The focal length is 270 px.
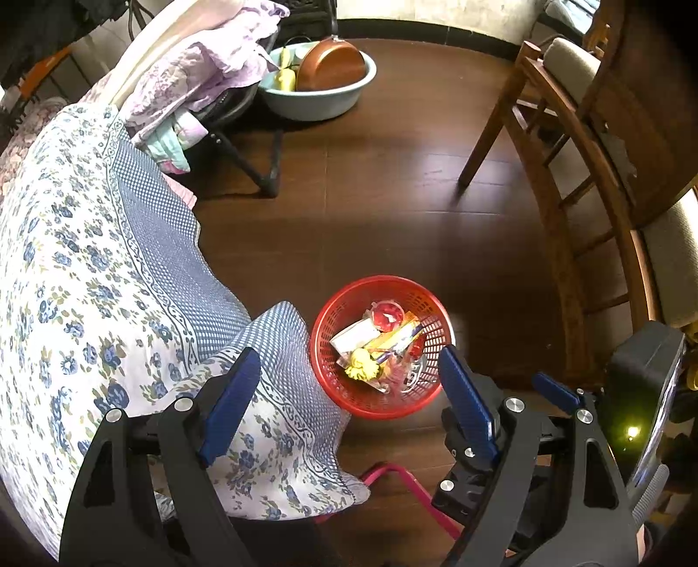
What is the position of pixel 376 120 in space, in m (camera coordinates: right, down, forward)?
(0.083, -0.494, 0.733)

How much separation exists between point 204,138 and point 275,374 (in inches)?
17.41

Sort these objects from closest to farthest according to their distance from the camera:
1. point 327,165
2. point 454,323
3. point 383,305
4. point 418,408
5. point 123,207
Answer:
point 123,207, point 418,408, point 383,305, point 454,323, point 327,165

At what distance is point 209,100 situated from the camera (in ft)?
1.089

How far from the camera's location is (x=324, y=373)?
0.369 metres

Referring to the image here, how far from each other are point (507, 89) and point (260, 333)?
22.52 inches

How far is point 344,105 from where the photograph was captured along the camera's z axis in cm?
67.2

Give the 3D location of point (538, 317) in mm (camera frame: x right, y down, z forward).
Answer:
(477, 97, 555)

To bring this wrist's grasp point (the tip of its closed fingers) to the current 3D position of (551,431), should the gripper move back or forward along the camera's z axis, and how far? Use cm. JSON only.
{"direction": "back", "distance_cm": 7.2}

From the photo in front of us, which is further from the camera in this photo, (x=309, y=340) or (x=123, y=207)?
(x=309, y=340)

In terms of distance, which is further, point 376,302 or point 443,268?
point 443,268

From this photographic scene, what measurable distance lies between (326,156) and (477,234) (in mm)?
454

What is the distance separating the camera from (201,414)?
0.067 metres

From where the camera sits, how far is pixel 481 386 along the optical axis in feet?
0.264

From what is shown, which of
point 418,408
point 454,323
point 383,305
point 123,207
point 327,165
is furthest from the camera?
point 327,165

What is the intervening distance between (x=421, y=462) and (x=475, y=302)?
0.382 m

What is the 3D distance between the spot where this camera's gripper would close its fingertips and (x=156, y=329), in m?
0.130

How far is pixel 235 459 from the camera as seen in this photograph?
110 mm

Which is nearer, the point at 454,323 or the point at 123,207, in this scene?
the point at 123,207

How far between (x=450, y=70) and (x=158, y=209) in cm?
121.6

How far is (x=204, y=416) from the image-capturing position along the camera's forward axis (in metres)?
0.066

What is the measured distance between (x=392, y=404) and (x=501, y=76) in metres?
1.442

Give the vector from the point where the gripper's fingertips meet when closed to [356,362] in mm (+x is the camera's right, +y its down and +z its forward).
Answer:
(10, 95, 274)

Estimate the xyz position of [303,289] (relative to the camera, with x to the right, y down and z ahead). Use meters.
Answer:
(-0.101, 0.023, 0.581)

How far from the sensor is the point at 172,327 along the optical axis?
6.52 inches

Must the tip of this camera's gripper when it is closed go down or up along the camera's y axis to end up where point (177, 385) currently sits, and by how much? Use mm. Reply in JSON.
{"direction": "down", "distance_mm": 22}

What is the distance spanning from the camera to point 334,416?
0.304m
